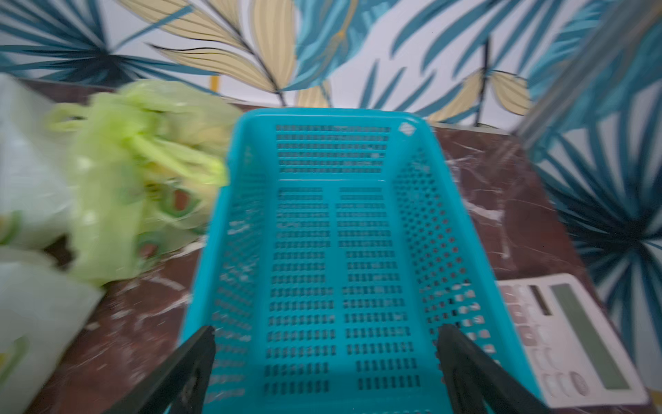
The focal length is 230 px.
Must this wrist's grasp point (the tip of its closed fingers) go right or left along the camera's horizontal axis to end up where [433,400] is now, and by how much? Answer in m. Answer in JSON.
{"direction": "right", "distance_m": 0.107}

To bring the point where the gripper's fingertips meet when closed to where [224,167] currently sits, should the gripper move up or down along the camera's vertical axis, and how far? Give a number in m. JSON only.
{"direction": "up", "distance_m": 0.086}

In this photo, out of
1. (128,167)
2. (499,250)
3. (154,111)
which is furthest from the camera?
(499,250)

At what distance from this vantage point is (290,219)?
1.150ft

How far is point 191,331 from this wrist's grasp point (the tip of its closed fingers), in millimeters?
138

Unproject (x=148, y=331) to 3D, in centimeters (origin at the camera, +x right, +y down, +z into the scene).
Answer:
(-20.3, 13.7, 26.7)

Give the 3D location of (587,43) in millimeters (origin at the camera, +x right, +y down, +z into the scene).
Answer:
(440, -251, 390)

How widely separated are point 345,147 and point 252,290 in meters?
0.228

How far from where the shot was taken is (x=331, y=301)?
29.2 cm

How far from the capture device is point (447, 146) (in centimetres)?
46.4

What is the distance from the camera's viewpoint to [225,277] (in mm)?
223

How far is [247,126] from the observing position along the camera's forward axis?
309mm

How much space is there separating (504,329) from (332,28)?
46.5cm

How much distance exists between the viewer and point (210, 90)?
20.39 inches

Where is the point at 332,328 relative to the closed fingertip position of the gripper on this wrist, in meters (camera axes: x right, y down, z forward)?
(0.008, 0.087, 0.180)

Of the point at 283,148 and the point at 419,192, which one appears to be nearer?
the point at 419,192

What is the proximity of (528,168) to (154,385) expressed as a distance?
0.589 m

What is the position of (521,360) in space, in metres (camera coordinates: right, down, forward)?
(0.150, 0.112, 0.178)

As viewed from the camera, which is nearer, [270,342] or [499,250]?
[270,342]

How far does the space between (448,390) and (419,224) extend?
0.793ft

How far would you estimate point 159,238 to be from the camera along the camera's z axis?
270 millimetres

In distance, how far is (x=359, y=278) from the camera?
0.309 metres

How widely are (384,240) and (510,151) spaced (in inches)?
13.70

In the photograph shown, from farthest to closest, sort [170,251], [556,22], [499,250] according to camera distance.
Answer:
[556,22] > [499,250] > [170,251]

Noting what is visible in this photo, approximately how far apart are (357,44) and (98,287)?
1.672 feet

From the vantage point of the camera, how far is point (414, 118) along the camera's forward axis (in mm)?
330
